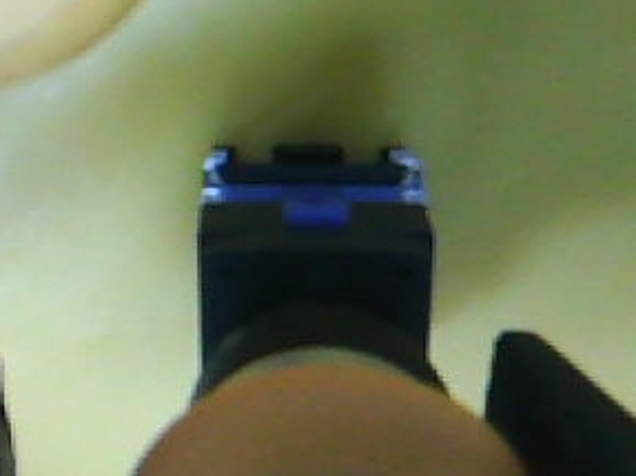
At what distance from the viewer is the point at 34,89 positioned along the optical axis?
15.9 centimetres

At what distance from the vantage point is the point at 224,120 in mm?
163

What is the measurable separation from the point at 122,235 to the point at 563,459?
91mm

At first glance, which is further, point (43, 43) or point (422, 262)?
point (422, 262)

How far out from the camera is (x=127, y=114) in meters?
0.162

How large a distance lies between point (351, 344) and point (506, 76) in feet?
0.203

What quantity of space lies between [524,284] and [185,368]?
0.182 ft

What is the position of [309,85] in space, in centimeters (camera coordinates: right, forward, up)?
(-0.1, 16.1, 2.3)

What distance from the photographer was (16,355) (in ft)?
0.579

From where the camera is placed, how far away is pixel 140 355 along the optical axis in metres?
0.177

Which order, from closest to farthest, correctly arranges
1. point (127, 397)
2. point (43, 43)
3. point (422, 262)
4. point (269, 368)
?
point (43, 43), point (269, 368), point (422, 262), point (127, 397)

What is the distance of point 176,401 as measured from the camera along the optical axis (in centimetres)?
18.1

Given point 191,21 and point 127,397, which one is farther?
point 127,397

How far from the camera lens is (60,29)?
3.17 inches

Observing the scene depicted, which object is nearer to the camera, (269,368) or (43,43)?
(43,43)

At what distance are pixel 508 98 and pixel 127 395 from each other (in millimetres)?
77

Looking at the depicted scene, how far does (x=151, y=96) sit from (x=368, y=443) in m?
0.082

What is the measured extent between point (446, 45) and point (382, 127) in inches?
0.61

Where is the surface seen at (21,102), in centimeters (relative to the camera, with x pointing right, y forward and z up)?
(-4.4, 16.0, 2.0)

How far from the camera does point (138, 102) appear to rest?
0.161 m

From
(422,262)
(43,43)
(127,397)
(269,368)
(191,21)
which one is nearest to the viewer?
(43,43)

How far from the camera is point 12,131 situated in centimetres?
16.2

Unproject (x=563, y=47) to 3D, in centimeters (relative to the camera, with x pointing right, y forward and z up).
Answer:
(3.6, 16.1, 2.8)
